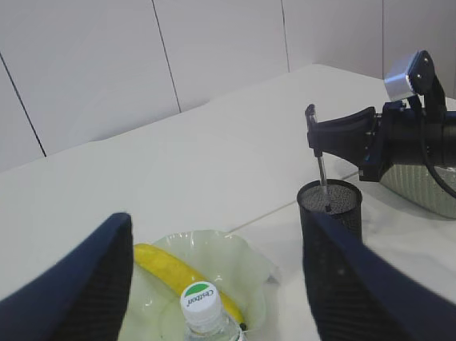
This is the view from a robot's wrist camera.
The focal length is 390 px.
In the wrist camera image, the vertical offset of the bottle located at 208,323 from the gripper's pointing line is 7.0 in down.
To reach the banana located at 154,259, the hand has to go left.
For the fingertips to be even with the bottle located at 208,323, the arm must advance 5.4 in.
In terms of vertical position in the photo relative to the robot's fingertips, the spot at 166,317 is further down.
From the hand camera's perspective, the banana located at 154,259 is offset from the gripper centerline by 10.9 in down.
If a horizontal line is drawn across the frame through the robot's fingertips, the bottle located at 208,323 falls below it.
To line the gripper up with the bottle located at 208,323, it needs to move 0.2 in to the left.
